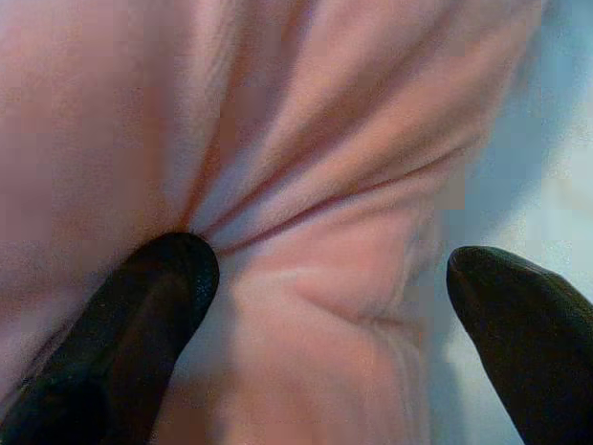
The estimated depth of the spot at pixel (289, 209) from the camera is 92 mm.
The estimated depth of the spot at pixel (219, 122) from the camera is 77 mm.
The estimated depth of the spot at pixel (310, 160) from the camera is 87 mm.
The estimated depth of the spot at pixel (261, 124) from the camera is 80 mm.
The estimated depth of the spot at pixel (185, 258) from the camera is 85 mm.
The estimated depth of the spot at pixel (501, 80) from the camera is 93 mm.
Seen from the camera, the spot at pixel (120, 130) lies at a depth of 67 mm.
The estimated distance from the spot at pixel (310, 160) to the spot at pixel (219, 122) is 22 mm.
